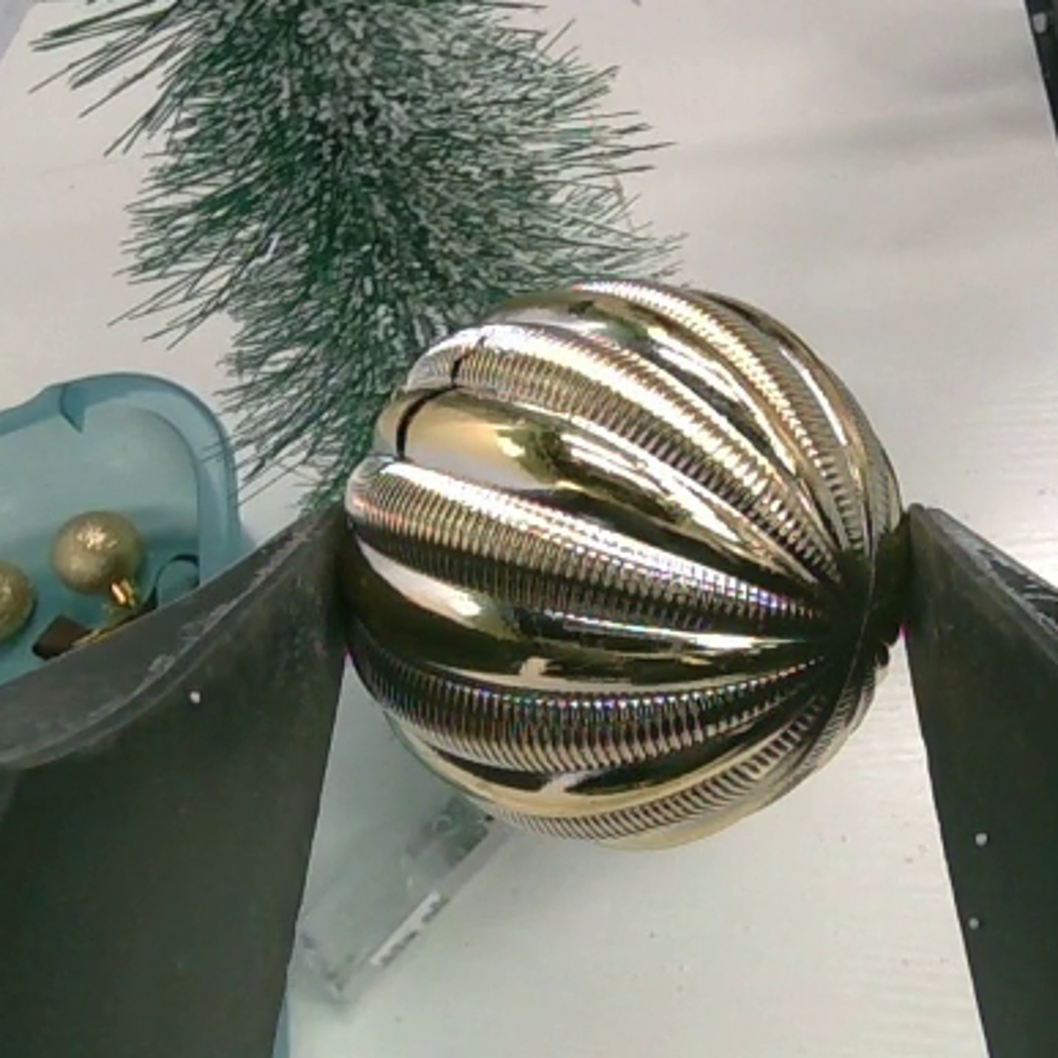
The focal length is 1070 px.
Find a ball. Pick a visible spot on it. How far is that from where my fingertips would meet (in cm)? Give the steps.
Where the fingertips would meet: at (633, 536), depth ≈ 14.9 cm
Ball: at (627, 512), depth ≈ 12.1 cm
Forward = object depth - fingertip depth = 12.1 - 14.9 = -2.8 cm
Right of the fingertips ≈ 0.0 cm
Down from the fingertips ≈ -0.6 cm
Straight-line distance = √(forward² + right² + down²) = √((-2.8)² + 0.0² + (-0.6)²) = 2.9 cm
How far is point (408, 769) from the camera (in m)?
0.419
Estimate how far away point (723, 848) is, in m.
0.378
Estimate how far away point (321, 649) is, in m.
0.124
